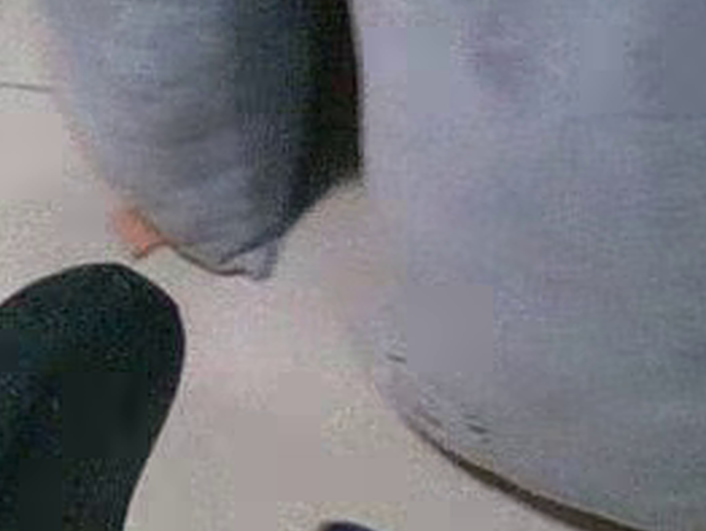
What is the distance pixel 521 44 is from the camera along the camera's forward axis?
0.387 metres

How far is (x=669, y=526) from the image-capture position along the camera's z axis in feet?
1.839

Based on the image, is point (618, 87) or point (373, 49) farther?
point (373, 49)

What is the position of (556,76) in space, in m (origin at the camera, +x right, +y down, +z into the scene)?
(0.073, -0.067, 0.384)

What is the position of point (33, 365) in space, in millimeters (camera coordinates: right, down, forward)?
(-21, 6, 73)

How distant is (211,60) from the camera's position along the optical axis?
591 millimetres

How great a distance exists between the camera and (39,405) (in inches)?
2.84

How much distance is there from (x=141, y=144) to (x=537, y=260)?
295 mm

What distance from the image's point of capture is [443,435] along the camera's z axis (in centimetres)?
60.4

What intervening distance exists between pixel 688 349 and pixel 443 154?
0.128m

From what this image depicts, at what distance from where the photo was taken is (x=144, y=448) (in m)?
0.091

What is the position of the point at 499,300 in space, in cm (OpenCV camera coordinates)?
(6.5, 1.5, 47.8)

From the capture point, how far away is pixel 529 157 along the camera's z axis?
0.413 metres

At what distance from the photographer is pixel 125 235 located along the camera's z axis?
0.742 metres

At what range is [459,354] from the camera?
20.90 inches

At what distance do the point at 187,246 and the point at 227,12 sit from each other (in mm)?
201

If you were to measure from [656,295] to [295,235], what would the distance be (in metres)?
0.324

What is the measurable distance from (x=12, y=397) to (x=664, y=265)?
0.371 meters
